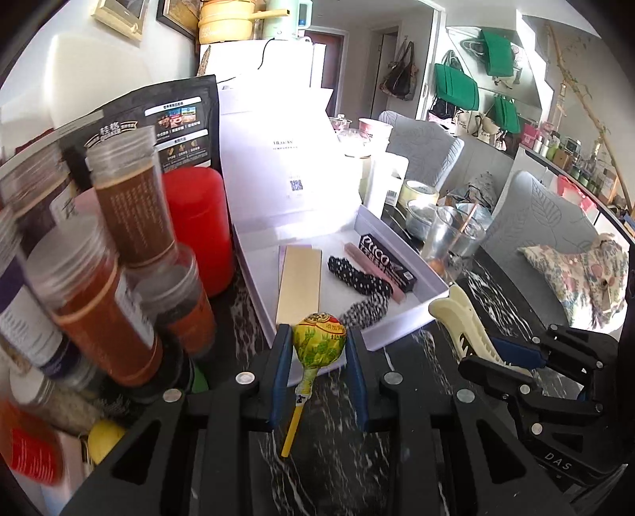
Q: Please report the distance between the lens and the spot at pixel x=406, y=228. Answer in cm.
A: 47.3cm
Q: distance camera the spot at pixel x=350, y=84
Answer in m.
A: 2.707m
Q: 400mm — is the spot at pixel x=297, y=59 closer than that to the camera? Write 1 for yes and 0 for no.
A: 0
